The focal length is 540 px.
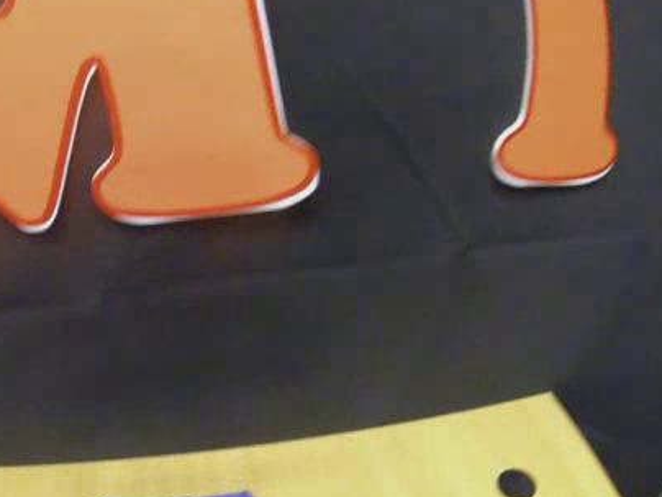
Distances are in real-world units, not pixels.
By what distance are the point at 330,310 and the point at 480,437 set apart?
36.4 centimetres

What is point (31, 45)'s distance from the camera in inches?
9.85

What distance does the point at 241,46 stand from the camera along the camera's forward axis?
0.978 feet

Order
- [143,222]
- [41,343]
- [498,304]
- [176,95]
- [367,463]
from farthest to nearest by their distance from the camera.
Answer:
[367,463], [498,304], [41,343], [143,222], [176,95]

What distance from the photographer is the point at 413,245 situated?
1.476ft

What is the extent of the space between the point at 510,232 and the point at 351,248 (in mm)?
166

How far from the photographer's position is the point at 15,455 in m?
0.50

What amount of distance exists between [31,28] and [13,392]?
39.4 cm

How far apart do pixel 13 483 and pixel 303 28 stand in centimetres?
64.4

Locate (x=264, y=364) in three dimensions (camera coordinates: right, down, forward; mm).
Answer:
(-63, 127, 500)

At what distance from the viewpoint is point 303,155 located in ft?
1.17

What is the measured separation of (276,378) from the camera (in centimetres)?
52.1

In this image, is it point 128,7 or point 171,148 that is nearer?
point 128,7

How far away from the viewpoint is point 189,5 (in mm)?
273

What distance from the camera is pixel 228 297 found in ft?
1.39

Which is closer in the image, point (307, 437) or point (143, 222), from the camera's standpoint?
point (143, 222)

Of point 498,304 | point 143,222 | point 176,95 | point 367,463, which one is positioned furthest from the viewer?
point 367,463

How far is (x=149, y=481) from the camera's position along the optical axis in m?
0.55

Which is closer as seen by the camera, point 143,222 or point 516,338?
point 143,222

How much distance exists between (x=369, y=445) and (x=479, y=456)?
15.5 centimetres

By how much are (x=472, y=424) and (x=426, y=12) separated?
58.3 cm

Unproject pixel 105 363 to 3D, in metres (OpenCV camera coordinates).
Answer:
(-0.203, 0.118, 0.436)

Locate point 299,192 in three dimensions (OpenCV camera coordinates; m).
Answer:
(-0.021, -0.044, 0.374)
